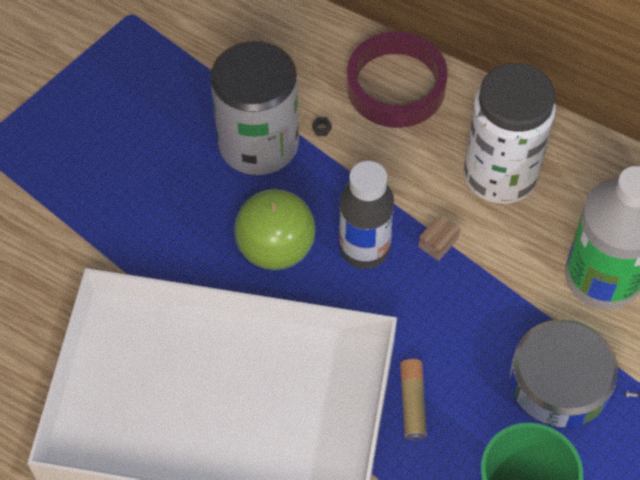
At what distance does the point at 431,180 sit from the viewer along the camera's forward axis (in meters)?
1.261

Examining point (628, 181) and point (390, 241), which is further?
point (390, 241)

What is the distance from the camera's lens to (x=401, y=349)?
1178 millimetres

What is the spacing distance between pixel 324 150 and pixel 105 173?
0.201 meters

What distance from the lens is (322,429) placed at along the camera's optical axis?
3.739 ft

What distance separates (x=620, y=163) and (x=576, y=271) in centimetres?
14.6

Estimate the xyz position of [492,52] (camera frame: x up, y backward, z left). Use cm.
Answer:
(23.9, -177.3, -22.0)

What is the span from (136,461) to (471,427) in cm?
27.5

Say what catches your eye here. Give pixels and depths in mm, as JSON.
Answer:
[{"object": "can", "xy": [256, 107], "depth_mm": 1169}]

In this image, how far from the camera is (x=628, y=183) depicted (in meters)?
1.080

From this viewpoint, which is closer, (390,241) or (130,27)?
(390,241)

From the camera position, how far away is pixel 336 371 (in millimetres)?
1165

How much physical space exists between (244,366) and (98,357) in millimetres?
124

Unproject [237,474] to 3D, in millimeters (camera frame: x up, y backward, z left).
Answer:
(-189, -1121, 67)

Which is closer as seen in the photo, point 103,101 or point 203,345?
point 203,345

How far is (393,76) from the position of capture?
131.8 centimetres

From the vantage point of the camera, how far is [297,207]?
1178mm

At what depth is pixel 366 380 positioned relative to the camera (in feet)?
3.809
